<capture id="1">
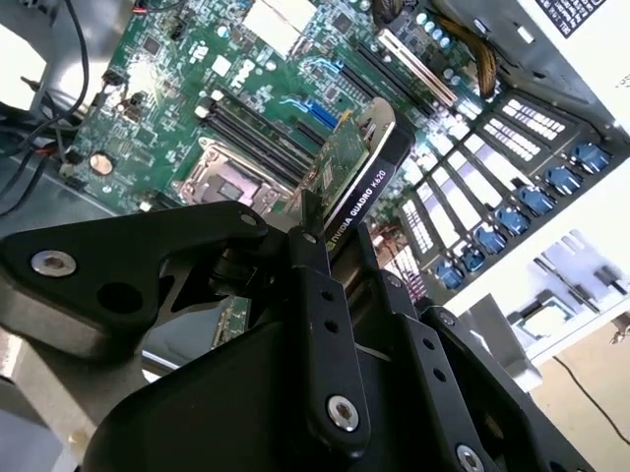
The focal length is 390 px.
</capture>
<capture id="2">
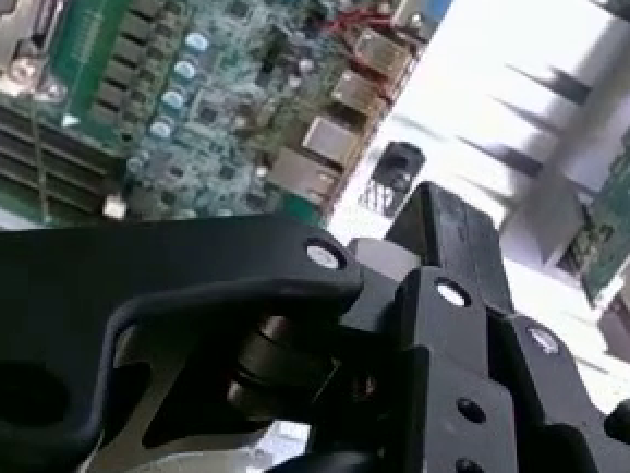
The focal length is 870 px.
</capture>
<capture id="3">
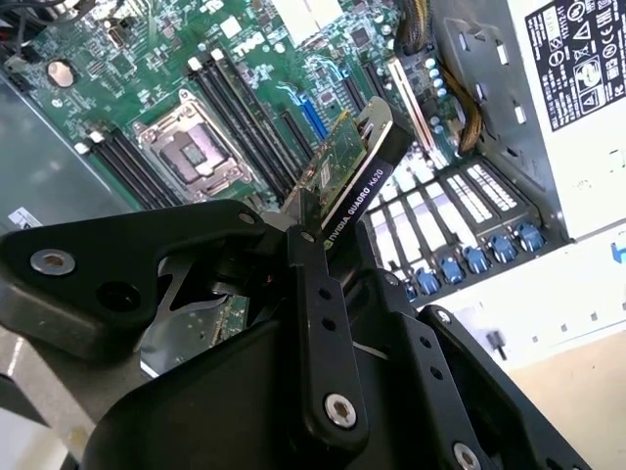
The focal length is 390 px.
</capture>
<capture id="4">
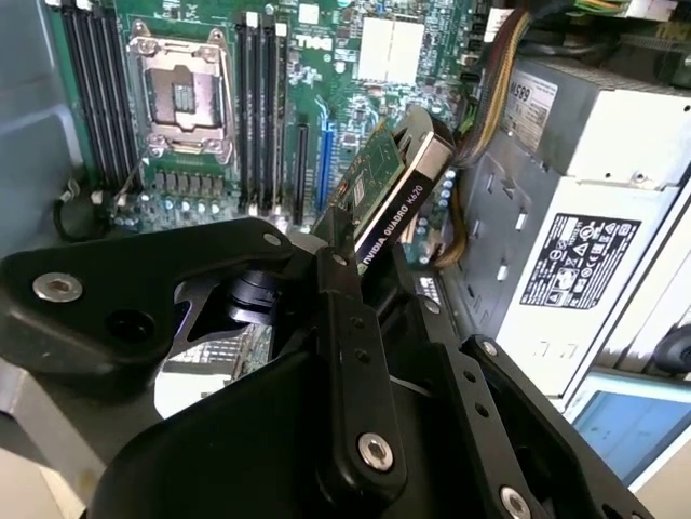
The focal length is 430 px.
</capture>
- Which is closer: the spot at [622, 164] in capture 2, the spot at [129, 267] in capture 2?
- The spot at [129, 267] in capture 2
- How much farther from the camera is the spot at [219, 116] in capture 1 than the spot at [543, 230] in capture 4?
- 10.5 cm
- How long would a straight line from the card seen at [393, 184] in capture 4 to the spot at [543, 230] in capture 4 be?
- 14.8 cm
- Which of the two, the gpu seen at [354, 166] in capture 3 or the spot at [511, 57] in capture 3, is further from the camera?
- The spot at [511, 57] in capture 3
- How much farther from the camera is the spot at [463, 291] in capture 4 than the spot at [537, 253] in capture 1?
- 10.2 cm
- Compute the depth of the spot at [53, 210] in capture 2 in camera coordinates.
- 39.0 cm
